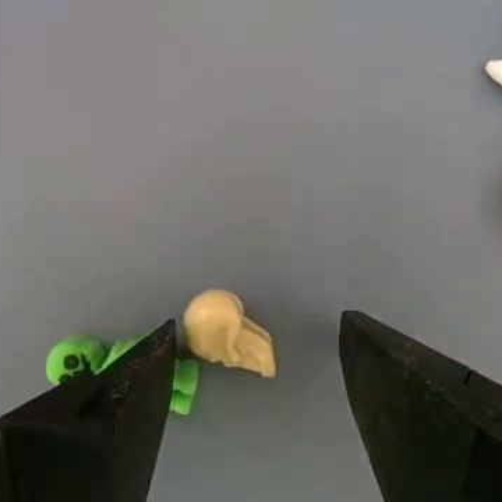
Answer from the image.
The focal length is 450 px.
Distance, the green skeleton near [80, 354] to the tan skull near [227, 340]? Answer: 3.4 centimetres.
